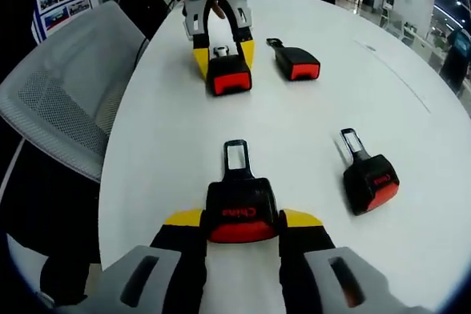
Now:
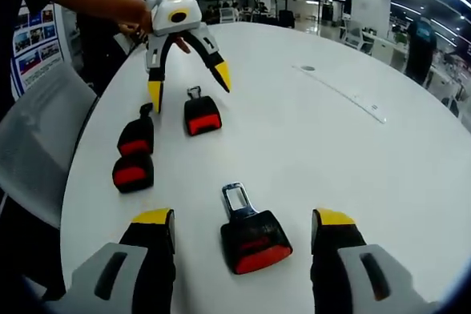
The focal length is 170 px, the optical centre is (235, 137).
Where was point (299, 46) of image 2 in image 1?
[353, 25]
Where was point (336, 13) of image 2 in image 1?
[377, 0]
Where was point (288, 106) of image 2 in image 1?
[363, 74]
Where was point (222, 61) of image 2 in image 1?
moved
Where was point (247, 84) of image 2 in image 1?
[323, 46]
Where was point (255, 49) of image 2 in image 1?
[315, 17]
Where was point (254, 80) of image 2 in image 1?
[327, 44]
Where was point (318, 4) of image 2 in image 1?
out of view
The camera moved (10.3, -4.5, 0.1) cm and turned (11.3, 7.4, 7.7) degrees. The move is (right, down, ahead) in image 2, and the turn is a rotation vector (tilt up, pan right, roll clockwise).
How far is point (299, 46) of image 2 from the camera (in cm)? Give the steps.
Same point in image 1: (353, 25)
Lens distortion: too large to triangulate
Depth ≈ 62.2 cm
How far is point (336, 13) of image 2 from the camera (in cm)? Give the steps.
Same point in image 1: (377, 0)
Lens distortion: too large to triangulate
Depth ≈ 348.4 cm
